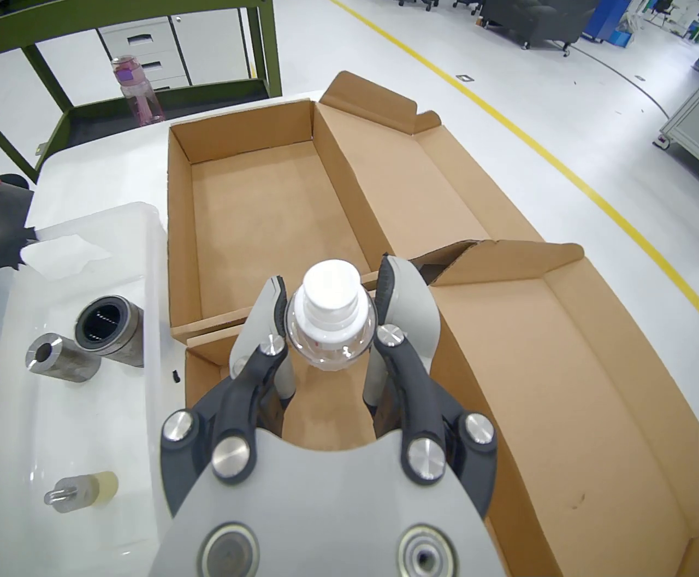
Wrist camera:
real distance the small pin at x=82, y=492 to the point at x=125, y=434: 59 millimetres
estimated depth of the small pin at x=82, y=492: 179 millimetres
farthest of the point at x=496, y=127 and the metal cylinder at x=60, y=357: the point at x=496, y=127
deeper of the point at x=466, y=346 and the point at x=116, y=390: the point at x=116, y=390
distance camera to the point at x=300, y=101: 386 millimetres
